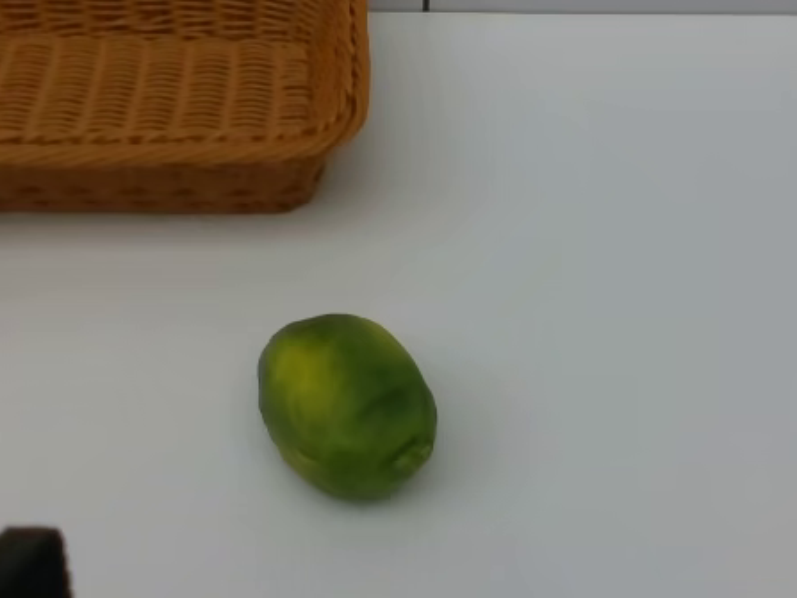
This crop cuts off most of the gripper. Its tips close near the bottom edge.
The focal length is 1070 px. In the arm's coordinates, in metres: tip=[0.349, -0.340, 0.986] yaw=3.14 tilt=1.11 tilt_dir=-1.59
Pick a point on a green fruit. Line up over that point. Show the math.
Green fruit: pixel (348, 406)
Going straight down, the gripper lands: below the picture
Offset right in the picture ~ -0.035 m
Offset up in the picture ~ 0.173 m
Picture right, in the arm's axes = (cos(yaw), sin(yaw)) = (cos(3.14), sin(3.14)) = (-1.000, 0.002)
Picture up, in the arm's axes = (-sin(yaw), cos(yaw)) = (-0.002, -1.000)
Move = offset right * picture right + offset up * picture up = -0.035 * (-1.000, 0.002) + 0.173 * (-0.002, -1.000) = (0.035, -0.173) m
Target = tip + move = (0.349, -0.340) + (0.035, -0.173) = (0.384, -0.513) m
Length of the move = sqrt(0.035**2 + (-0.173)**2) = 0.177 m
Lined up to begin with (within 0.02 m)? 0.177 >= 0.02, so no
